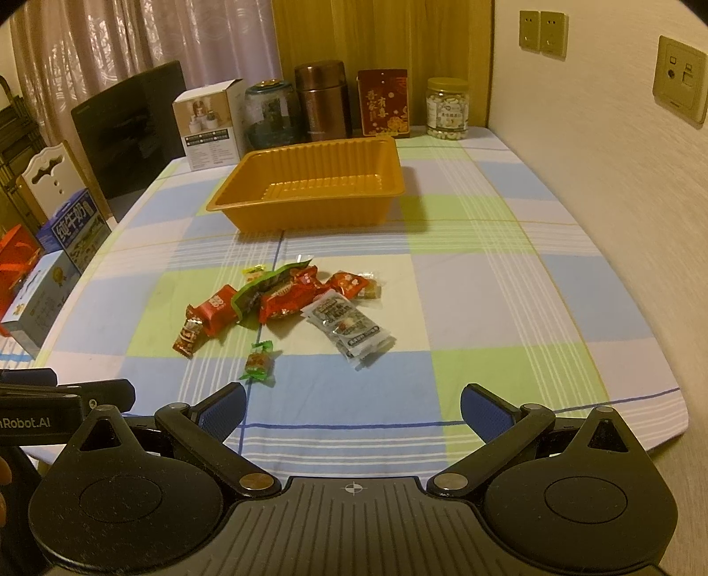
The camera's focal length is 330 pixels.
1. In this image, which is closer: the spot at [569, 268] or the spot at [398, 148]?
the spot at [569, 268]
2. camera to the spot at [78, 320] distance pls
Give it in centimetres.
about 37.1cm
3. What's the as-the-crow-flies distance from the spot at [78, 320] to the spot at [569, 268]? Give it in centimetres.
about 70.6cm
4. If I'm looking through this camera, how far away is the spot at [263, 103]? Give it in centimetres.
about 58.4cm
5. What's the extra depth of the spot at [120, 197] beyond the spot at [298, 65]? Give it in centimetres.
about 27.4cm
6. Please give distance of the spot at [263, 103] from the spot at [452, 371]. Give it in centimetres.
about 63.6cm
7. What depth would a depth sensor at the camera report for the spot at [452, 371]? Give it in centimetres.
about 29.1cm
